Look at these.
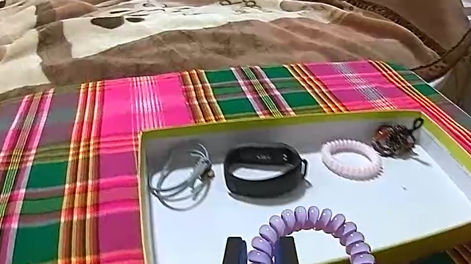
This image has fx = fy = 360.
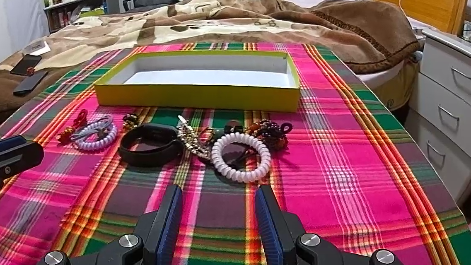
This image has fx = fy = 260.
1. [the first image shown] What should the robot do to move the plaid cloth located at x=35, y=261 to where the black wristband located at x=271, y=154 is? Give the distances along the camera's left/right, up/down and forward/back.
Right: 16.5 centimetres, then up: 7.4 centimetres, then forward: 10.0 centimetres.
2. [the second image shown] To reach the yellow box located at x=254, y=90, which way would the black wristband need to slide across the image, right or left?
Right.
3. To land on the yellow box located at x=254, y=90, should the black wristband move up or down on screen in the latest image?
Up.
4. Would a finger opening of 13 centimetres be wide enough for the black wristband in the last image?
Yes.
